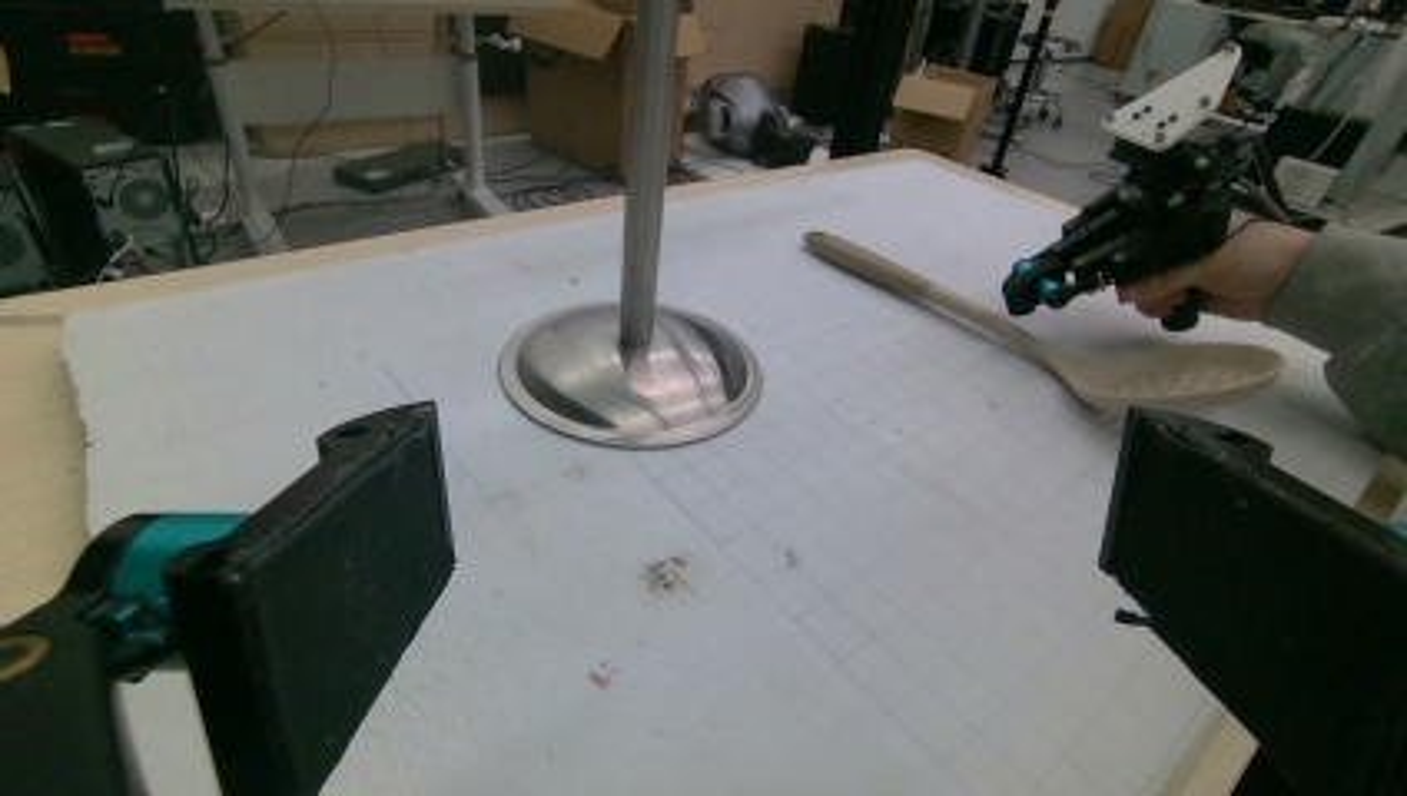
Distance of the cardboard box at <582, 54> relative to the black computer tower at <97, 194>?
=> 129.0 cm
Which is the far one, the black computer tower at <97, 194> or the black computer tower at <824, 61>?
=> The black computer tower at <824, 61>
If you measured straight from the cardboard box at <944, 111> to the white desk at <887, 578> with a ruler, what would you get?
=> 264.6 cm
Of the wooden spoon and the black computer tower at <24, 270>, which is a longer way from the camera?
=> The black computer tower
